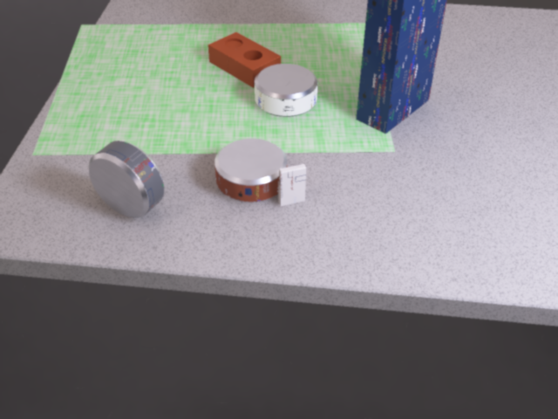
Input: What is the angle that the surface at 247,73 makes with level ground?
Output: About 89°
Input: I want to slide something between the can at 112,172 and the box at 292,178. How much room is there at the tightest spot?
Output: About 0.13 m
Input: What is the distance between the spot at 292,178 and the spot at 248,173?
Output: About 0.05 m
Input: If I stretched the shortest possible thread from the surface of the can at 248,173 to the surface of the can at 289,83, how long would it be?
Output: About 0.09 m
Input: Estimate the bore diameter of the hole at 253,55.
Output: About 0.03 m
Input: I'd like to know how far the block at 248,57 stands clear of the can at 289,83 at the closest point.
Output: About 0.01 m
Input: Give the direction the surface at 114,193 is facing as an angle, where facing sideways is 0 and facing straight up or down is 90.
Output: About 0°
